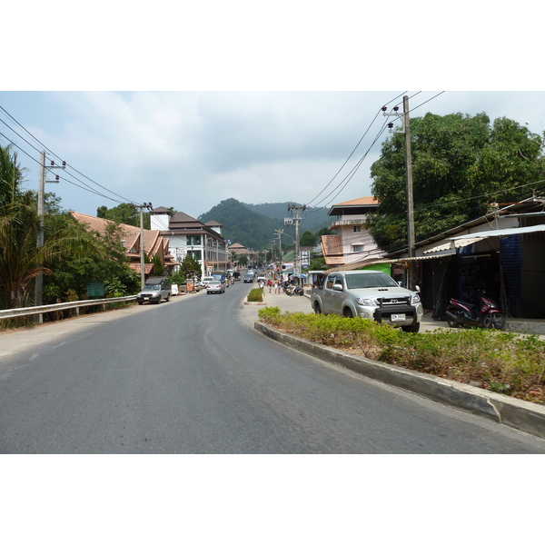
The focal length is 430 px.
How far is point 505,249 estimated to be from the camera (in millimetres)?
12586

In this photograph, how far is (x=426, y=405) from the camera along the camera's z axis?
5.12 metres

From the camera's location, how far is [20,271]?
678 inches

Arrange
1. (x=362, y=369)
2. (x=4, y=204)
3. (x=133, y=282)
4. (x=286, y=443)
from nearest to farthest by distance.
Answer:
(x=286, y=443), (x=362, y=369), (x=4, y=204), (x=133, y=282)

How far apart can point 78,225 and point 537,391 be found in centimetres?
2105

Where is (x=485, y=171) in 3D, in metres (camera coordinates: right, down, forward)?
(10.02, -4.76, 20.33)

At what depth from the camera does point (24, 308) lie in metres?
16.6

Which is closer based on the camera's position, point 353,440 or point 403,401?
point 353,440

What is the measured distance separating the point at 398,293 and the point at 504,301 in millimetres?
3936

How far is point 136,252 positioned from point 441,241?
3475 cm

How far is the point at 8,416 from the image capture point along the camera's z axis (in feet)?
16.4

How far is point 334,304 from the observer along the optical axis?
1255 centimetres

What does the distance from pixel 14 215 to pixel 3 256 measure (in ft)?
6.10

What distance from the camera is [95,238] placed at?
80.3 feet

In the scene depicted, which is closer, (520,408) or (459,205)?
(520,408)

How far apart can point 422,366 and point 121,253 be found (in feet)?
84.3

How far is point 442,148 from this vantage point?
910 inches

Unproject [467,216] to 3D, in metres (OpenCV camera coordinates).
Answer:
(10.56, -3.03, 23.42)

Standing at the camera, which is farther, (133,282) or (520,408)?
(133,282)

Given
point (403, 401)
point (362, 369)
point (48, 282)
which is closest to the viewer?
point (403, 401)

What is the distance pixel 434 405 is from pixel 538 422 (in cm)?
122

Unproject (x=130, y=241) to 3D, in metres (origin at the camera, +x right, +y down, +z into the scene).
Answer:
(-14.52, -3.20, 44.12)

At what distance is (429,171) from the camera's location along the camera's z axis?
74.8ft
